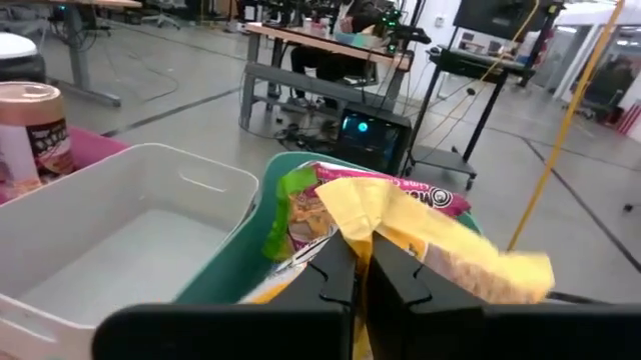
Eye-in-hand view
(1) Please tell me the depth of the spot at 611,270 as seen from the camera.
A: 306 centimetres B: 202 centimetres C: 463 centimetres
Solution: B
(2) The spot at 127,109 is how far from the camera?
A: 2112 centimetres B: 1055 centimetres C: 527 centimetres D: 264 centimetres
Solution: D
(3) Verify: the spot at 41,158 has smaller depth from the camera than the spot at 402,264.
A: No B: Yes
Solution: A
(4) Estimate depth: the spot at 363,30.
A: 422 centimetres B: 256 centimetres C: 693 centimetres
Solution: B
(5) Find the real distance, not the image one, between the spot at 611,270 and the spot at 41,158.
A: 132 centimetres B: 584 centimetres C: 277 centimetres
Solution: C
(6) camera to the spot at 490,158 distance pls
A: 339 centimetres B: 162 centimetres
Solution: A
